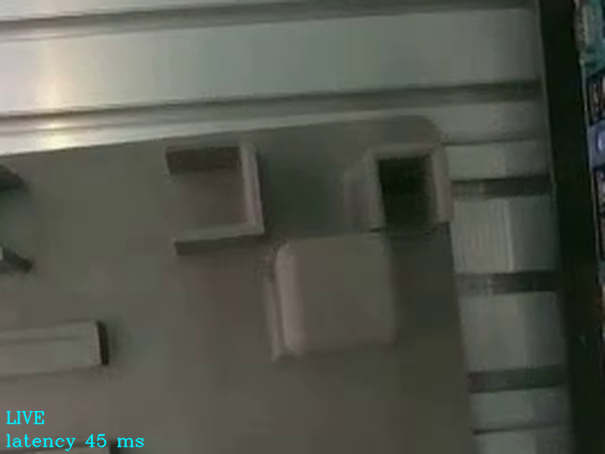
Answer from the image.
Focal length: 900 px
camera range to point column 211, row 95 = 370 millimetres
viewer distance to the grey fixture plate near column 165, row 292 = 350 millimetres
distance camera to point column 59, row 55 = 365 millimetres
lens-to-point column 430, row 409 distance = 357 millimetres
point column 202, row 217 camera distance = 354 millimetres
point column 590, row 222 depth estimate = 361 millimetres
